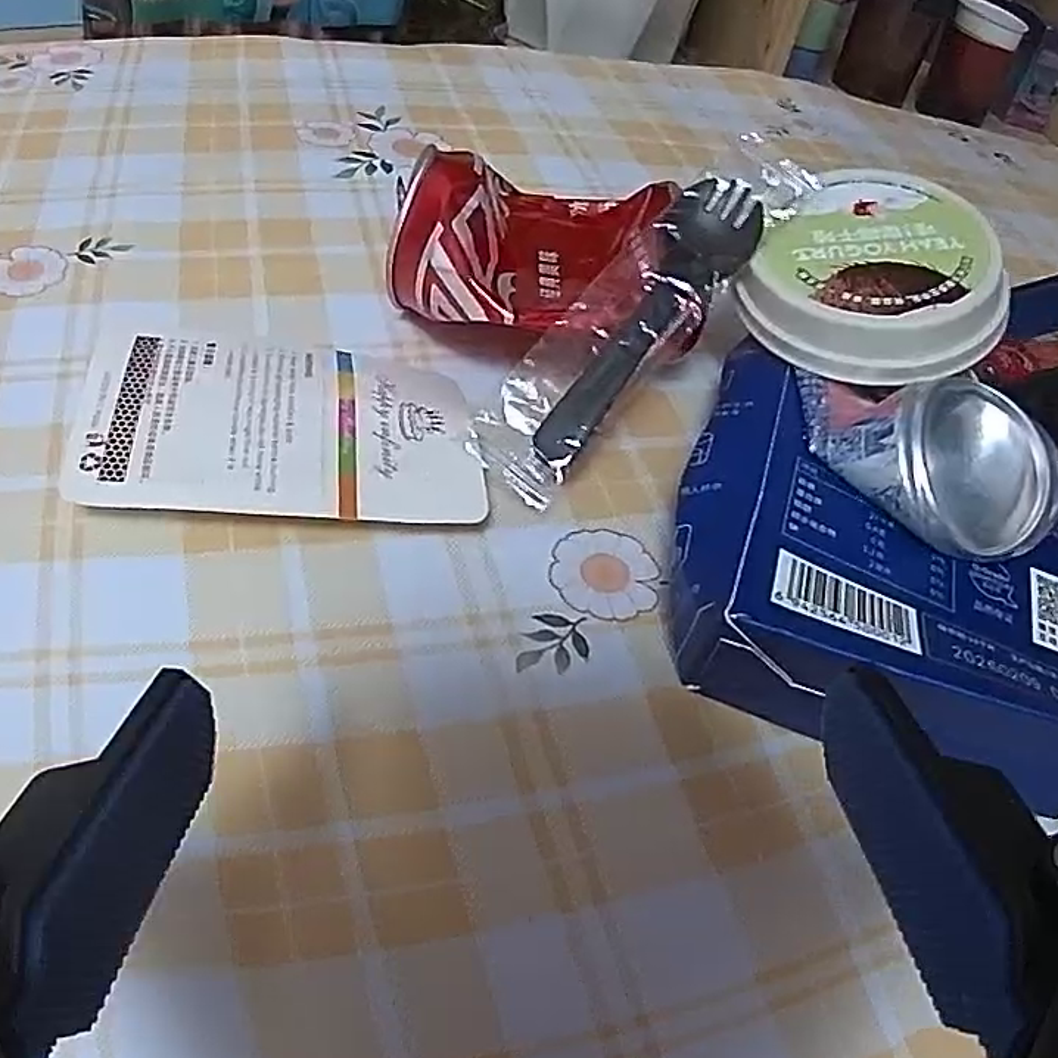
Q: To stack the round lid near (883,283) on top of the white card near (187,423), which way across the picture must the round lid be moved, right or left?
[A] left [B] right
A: A
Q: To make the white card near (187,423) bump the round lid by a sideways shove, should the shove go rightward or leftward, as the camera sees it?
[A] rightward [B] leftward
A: A
